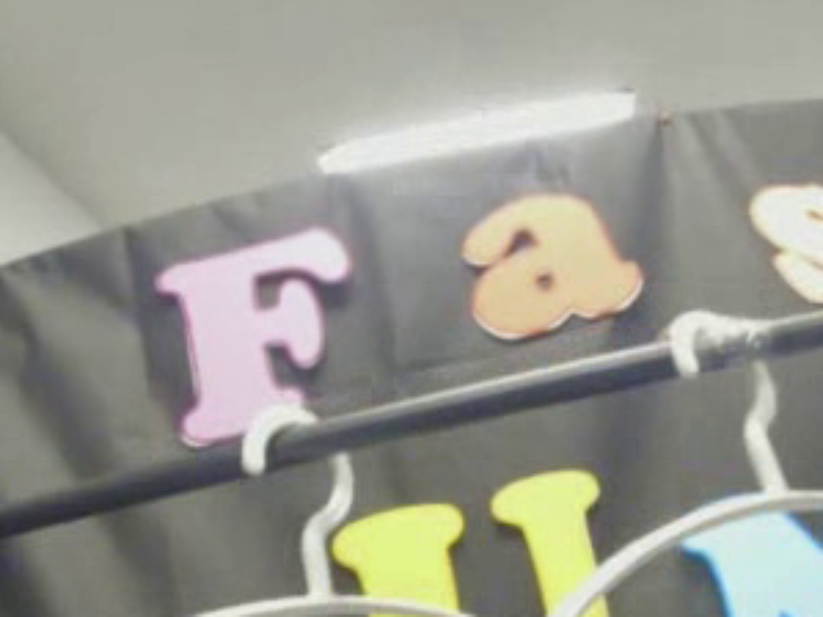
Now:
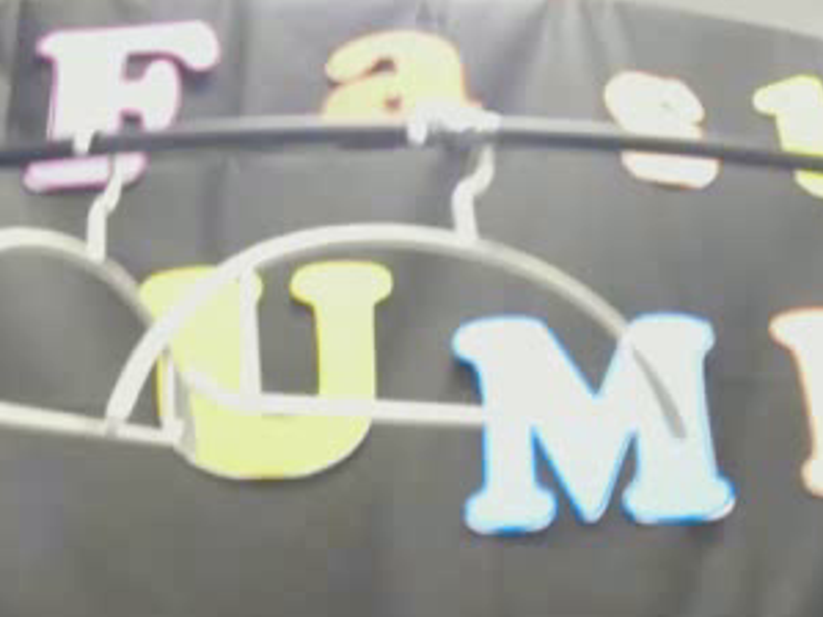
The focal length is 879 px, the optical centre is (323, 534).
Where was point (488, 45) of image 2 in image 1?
[619, 193]
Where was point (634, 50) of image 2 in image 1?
[761, 161]
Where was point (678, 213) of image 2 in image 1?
out of view
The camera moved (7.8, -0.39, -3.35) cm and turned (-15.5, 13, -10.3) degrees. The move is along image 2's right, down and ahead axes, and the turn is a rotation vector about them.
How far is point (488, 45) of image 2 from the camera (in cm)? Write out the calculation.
Same point in image 1: (619, 193)
Lens distortion: too large to triangulate
Depth by eye ≈ 96.5 cm
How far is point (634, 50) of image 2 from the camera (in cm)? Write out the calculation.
Same point in image 1: (761, 161)
Lens distortion: too large to triangulate
Depth by eye ≈ 97.4 cm
